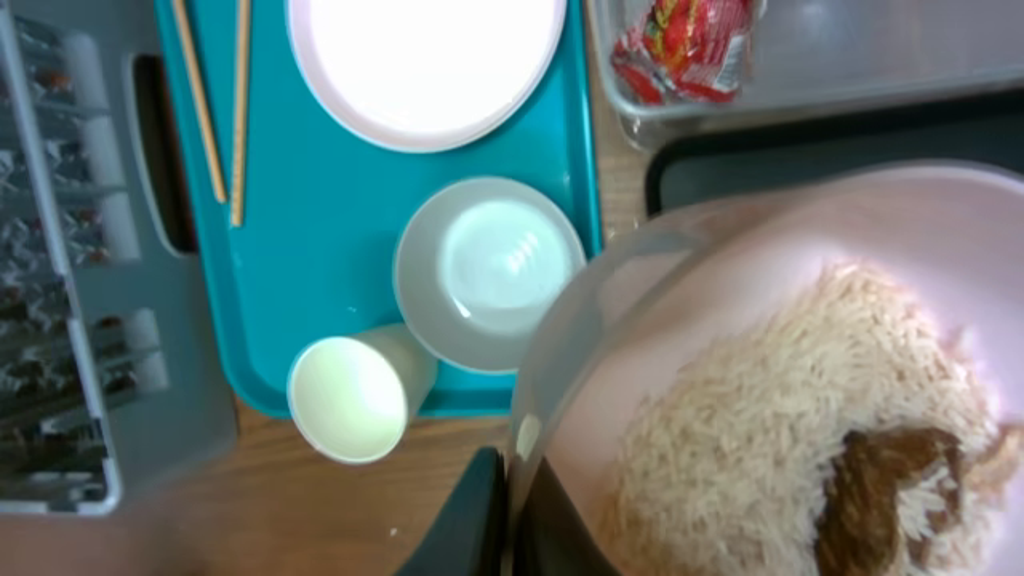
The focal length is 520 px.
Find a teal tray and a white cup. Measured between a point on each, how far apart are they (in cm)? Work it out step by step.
Teal tray: at (296, 266), depth ≈ 39.6 cm
White cup: at (364, 375), depth ≈ 31.0 cm
Difference in the image plane ≈ 10.2 cm
Depth difference = 39.6 - 31.0 = 8.6 cm
Total distance = √(difference in the image plane² + depth difference²) = √(10.2² + 8.6²) = 13.3 cm
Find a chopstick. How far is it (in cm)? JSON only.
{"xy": [200, 93], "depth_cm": 38.0}
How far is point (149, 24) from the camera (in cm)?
38.4
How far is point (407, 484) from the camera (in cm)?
40.8
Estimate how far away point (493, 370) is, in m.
0.323
